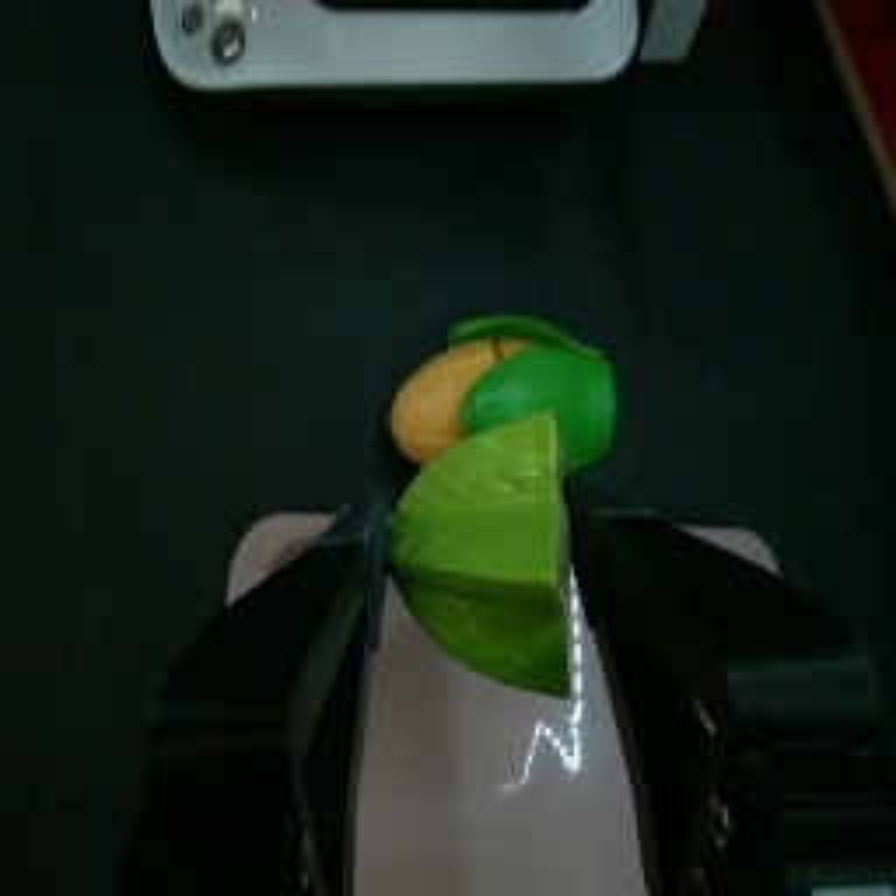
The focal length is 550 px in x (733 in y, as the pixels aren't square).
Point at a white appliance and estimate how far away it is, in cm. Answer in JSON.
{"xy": [404, 33], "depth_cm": 18.5}
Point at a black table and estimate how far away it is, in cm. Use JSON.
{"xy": [211, 316], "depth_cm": 20.0}
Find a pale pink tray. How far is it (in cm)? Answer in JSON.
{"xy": [530, 789], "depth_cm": 19.6}
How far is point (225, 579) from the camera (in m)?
0.190
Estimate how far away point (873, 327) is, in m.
0.244
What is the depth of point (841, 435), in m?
0.235
